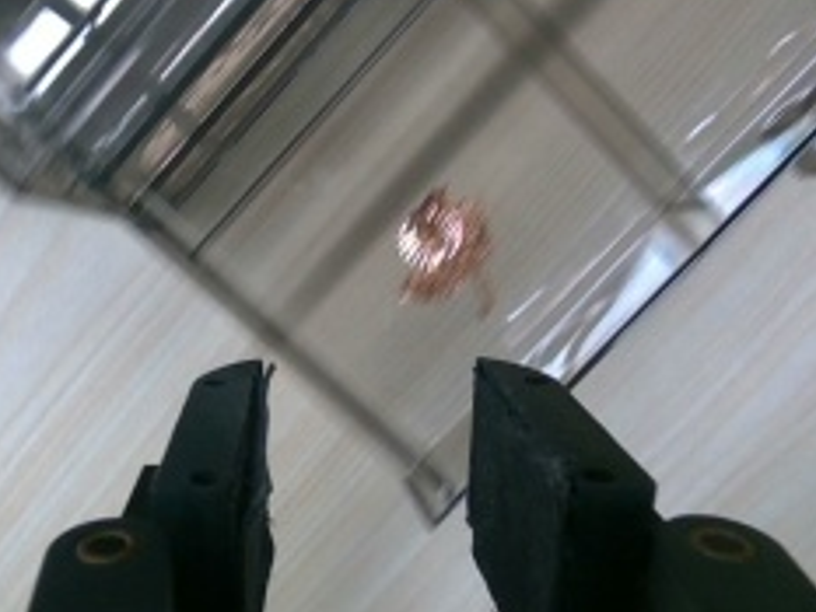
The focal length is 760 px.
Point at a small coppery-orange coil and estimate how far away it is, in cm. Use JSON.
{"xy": [439, 239], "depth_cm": 22.0}
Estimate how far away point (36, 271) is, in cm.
22.3
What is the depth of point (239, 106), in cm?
21.6
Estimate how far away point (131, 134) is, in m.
0.137
